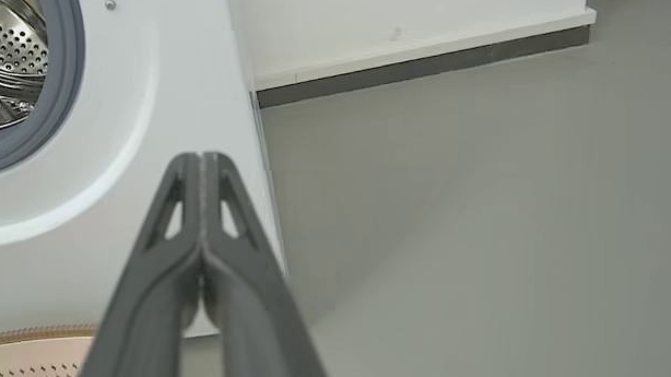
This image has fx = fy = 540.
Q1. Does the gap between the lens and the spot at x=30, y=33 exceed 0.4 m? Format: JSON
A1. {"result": true}

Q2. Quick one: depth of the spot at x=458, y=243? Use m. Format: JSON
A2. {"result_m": 0.829}

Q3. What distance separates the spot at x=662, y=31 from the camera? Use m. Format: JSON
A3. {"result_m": 1.239}

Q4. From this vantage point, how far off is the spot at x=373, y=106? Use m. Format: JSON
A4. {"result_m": 1.130}

